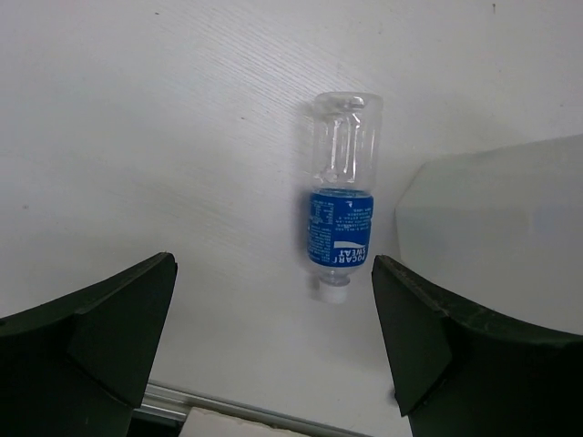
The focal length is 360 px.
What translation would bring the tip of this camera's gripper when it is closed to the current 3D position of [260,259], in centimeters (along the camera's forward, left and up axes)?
(23.7, 2.0, -2.3)

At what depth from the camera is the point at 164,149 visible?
1.130 feet

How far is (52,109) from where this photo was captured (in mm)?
317

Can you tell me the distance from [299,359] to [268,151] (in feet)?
0.794

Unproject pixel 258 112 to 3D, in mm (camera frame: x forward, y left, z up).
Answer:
(357, 26, 109)

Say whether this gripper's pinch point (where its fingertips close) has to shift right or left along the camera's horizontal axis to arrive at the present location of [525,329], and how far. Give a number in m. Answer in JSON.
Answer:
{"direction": "right", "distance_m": 0.056}

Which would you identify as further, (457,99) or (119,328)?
(457,99)

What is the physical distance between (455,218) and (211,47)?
0.271 m

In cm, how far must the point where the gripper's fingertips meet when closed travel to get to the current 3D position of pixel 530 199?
19.4

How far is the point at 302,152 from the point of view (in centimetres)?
37.4

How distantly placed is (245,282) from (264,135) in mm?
157

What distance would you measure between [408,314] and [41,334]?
0.093 meters

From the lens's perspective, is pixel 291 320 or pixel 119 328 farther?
pixel 291 320

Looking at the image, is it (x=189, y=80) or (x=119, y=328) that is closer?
(x=119, y=328)

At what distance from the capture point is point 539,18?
1.325 ft

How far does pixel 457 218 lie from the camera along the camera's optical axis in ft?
0.994

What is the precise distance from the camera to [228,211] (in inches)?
14.54

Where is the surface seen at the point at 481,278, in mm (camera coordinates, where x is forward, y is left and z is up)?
(281, -156, -45)

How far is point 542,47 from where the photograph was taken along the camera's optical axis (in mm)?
412

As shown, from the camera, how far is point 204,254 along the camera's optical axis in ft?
1.222

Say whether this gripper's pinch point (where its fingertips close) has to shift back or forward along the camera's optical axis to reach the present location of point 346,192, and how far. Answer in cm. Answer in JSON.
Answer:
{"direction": "forward", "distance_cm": 20.0}

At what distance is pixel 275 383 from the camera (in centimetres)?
42.0

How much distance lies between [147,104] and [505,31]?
396 millimetres

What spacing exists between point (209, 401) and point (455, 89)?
45.1 centimetres

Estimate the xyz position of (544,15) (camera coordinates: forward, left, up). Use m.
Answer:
(0.404, -0.296, 0.236)

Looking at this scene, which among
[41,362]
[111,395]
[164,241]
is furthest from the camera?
[164,241]

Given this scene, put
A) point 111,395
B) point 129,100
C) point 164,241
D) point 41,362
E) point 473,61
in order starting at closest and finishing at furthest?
point 41,362 < point 111,395 < point 129,100 < point 164,241 < point 473,61
